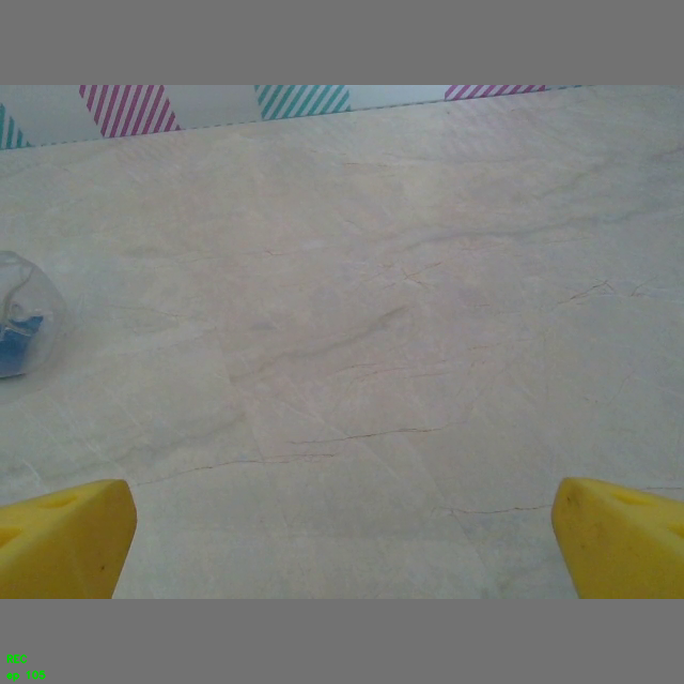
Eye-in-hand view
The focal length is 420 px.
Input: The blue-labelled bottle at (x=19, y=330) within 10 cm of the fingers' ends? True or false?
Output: false
